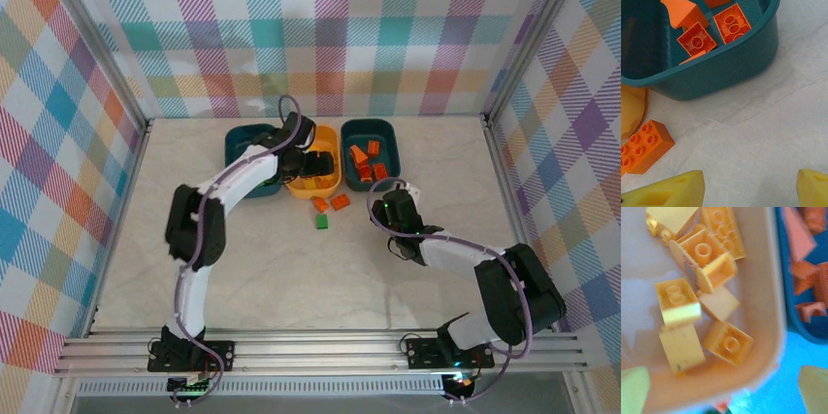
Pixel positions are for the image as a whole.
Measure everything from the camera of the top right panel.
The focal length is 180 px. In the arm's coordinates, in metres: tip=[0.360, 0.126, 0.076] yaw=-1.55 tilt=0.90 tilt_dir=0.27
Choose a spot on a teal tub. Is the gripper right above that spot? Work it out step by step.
Teal tub: pixel (717, 64)
Going straight down, the gripper lands at: (773, 182)
Error right in the image ≈ -0.030 m
Error up in the image ≈ 0.088 m
Image right, in the arm's axes = (cos(yaw), sin(yaw)) = (cos(-1.55), sin(-1.55)) = (0.021, -1.000)
Image up, in the arm's axes = (-sin(yaw), cos(yaw)) = (1.000, 0.021)
Move = error right × image right + error up × image up = -0.030 × (0.021, -1.000) + 0.088 × (1.000, 0.021) = (0.087, 0.032) m
New position = tip + move = (0.360, 0.126) + (0.087, 0.032) = (0.447, 0.158) m
Distance to move = √(0.087² + 0.032²) = 0.093 m
Lined up (within 0.02 m)? 0.093 ≥ 0.02, so no
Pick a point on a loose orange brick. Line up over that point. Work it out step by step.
Loose orange brick: pixel (642, 145)
Going straight down, the gripper lands at: (773, 182)
Error right in the image ≈ -0.126 m
Error up in the image ≈ 0.037 m
Image right, in the arm's axes = (cos(yaw), sin(yaw)) = (cos(-1.55), sin(-1.55)) = (0.021, -1.000)
Image up, in the arm's axes = (-sin(yaw), cos(yaw)) = (1.000, 0.021)
Move = error right × image right + error up × image up = -0.126 × (0.021, -1.000) + 0.037 × (1.000, 0.021) = (0.034, 0.127) m
New position = tip + move = (0.360, 0.126) + (0.034, 0.127) = (0.394, 0.253) m
Distance to move = √(0.034² + 0.127²) = 0.131 m
Lined up before the move (within 0.02 m)? 0.131 ≥ 0.02, so no
